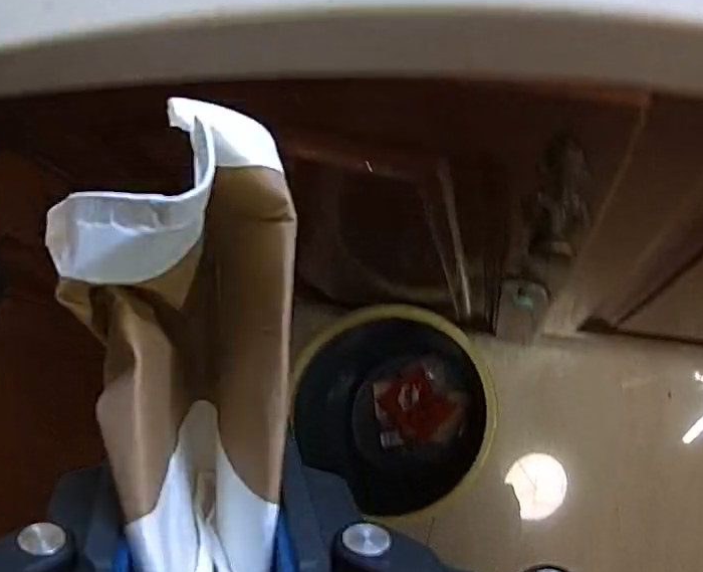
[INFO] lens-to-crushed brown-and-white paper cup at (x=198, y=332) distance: 96 mm
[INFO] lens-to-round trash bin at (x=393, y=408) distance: 854 mm
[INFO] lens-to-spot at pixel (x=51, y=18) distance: 202 mm
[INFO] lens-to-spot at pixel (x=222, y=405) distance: 91 mm
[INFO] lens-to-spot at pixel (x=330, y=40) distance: 188 mm
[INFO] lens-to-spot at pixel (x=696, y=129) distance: 219 mm
